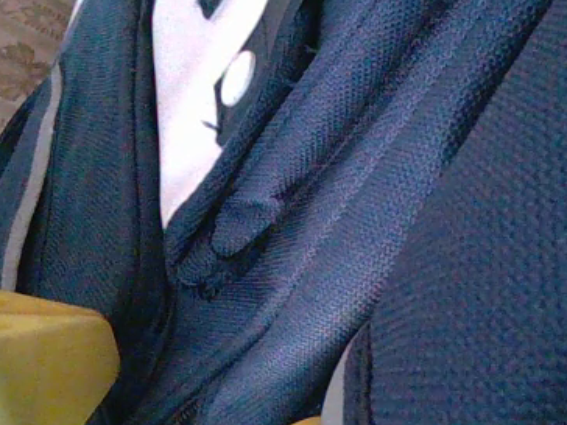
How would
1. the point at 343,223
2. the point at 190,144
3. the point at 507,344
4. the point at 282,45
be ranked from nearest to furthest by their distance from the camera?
1. the point at 507,344
2. the point at 343,223
3. the point at 282,45
4. the point at 190,144

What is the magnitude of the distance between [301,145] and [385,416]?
0.188 feet

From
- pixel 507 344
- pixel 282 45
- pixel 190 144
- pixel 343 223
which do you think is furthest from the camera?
pixel 190 144

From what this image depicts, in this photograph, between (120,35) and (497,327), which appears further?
(120,35)

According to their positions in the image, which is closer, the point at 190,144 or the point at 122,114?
the point at 190,144

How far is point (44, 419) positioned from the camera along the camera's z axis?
12.6 centimetres

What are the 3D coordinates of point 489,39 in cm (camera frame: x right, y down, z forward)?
(2.7, -2.3, 7.9)

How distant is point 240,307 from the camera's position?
0.404 feet

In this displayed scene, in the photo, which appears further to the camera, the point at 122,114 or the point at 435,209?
the point at 122,114

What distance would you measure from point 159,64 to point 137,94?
12mm

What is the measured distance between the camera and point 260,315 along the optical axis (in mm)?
114

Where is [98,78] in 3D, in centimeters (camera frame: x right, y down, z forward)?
(-6.6, -4.9, 22.7)

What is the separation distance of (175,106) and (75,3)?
0.560m

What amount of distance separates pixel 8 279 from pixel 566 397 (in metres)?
0.196

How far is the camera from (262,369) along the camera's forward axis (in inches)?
4.22

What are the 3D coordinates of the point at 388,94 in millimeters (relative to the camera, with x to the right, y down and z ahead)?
(17, -19, 97)

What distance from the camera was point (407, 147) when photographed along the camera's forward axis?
3.41 inches

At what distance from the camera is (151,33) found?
0.695 ft

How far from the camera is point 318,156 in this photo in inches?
4.17

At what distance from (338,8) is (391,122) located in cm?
2.7

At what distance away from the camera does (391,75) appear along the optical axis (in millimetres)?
97

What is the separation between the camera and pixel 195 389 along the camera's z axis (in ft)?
0.422
